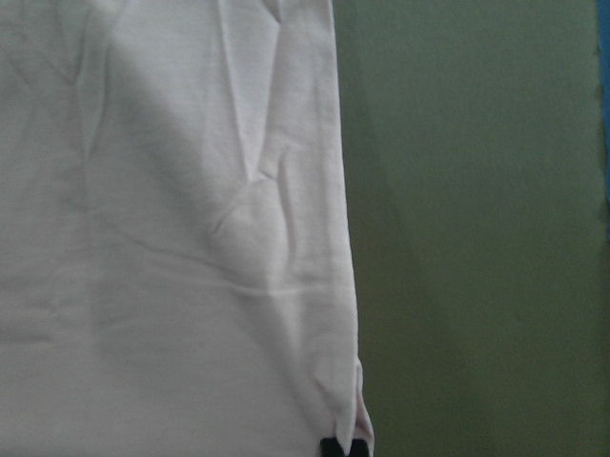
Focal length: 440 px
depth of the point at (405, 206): 18.1 cm
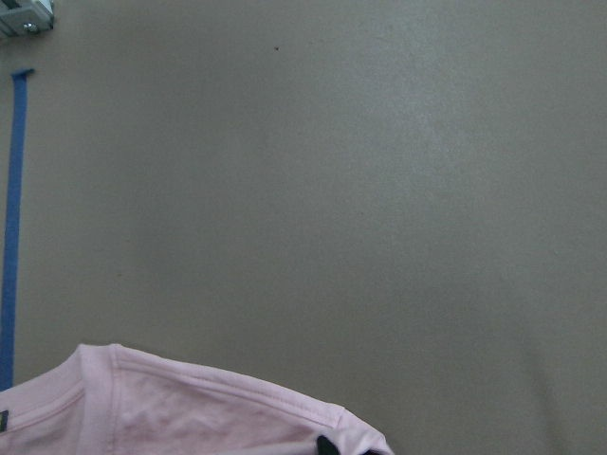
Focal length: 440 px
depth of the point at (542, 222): 24.4 cm
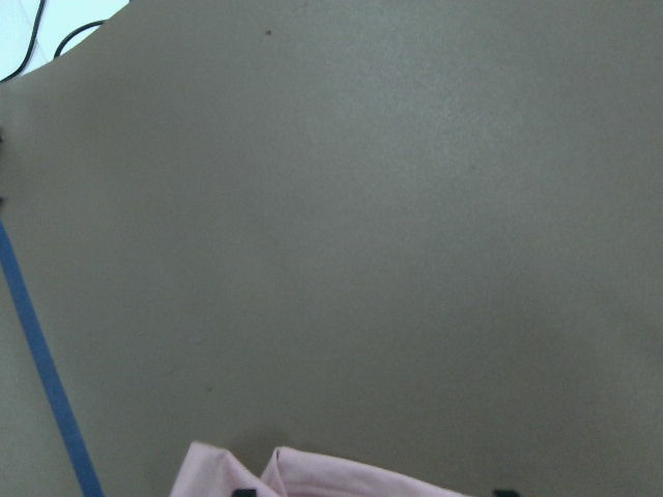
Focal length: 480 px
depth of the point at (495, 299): 20.3 cm
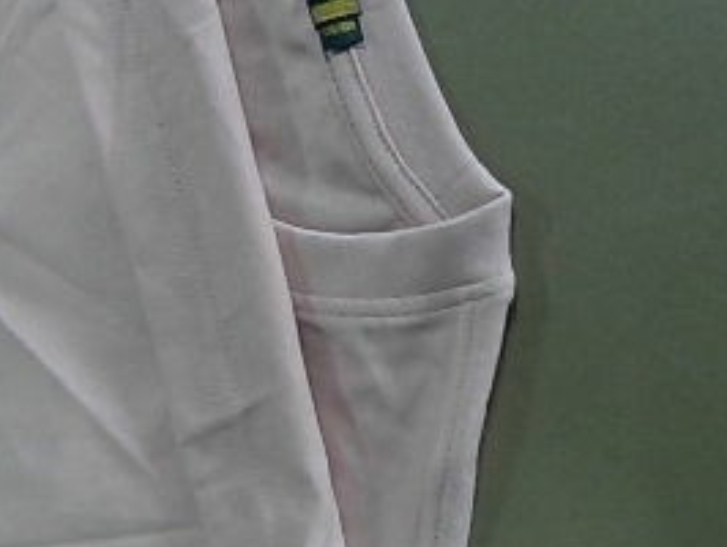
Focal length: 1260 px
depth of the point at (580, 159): 29.4 cm
